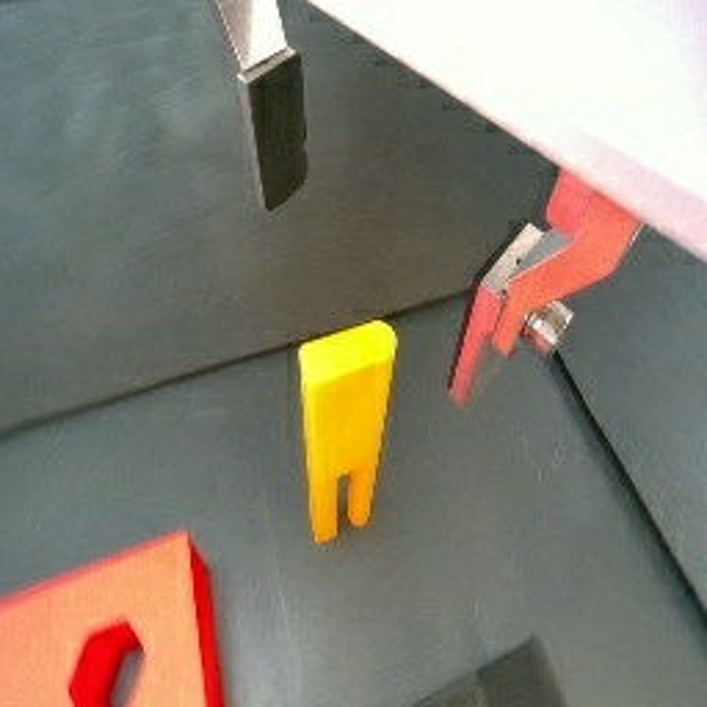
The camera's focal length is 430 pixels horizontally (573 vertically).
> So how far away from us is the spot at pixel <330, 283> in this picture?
349 millimeters
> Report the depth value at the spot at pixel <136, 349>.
323 millimeters
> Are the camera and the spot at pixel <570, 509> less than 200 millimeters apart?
No
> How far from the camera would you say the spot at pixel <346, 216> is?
344 millimeters
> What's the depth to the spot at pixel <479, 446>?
323 millimeters
